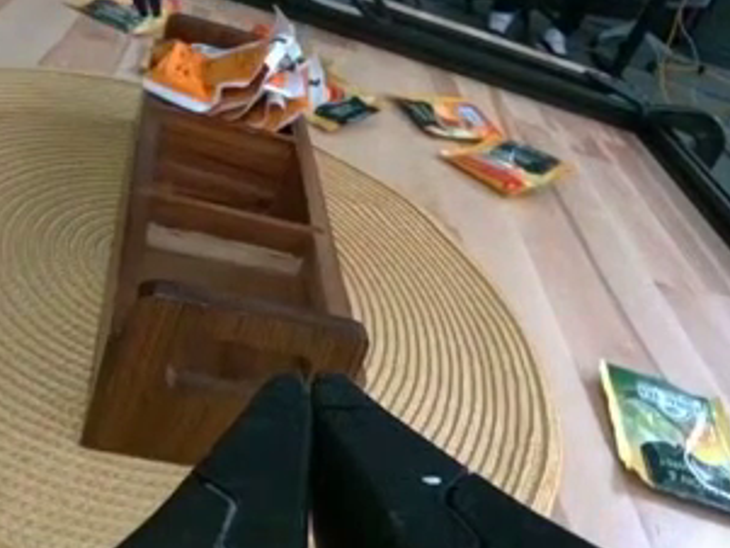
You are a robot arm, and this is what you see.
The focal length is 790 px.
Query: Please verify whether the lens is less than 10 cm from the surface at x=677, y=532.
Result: No
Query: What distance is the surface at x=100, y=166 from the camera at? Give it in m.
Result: ~0.378 m
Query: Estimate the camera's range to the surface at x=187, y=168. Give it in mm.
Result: ~337 mm
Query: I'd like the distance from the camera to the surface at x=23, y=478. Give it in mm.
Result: ~219 mm
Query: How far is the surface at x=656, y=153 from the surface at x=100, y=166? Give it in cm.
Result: ~52.8 cm
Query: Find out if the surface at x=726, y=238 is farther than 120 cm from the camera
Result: No
